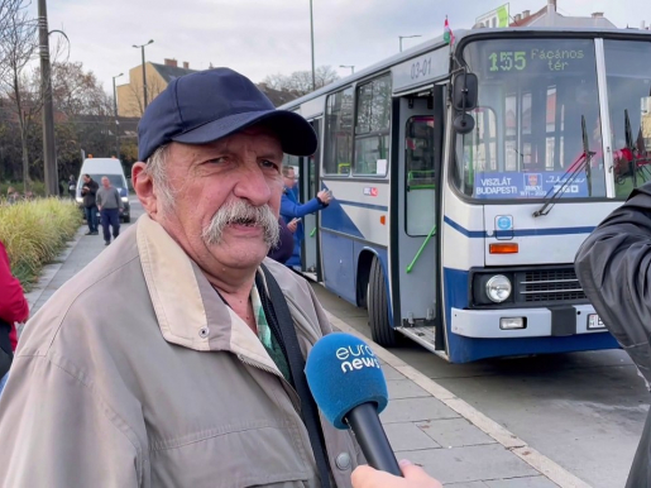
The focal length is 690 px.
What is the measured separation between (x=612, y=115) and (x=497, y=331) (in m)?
2.16

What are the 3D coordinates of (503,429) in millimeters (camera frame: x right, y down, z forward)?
(1375, 1428, 5319)

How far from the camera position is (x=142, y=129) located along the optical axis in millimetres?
1818

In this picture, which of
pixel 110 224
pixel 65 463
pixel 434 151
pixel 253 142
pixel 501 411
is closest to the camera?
pixel 65 463

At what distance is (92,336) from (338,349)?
539 millimetres

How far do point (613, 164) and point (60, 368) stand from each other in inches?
222

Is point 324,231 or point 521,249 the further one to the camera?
point 324,231

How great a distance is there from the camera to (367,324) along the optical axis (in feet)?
30.8

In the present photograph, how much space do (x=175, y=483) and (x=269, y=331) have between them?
0.59 meters

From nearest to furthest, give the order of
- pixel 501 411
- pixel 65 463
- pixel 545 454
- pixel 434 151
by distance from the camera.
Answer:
pixel 65 463, pixel 545 454, pixel 501 411, pixel 434 151

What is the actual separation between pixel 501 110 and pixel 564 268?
4.84 feet

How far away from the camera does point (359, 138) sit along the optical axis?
8487 mm

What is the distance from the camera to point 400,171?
7367mm

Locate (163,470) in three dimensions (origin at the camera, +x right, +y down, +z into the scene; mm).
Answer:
(-330, 463, 1419)

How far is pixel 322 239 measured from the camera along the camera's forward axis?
10.2m

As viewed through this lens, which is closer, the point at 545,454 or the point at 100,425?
the point at 100,425

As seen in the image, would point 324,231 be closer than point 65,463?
No

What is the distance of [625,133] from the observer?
19.8 feet

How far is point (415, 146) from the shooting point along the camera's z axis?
24.6ft

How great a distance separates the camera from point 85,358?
140 centimetres

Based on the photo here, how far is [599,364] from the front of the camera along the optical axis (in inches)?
287

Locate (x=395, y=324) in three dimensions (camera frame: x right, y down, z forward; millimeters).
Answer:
(742, 855, 7368)

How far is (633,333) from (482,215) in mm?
4090
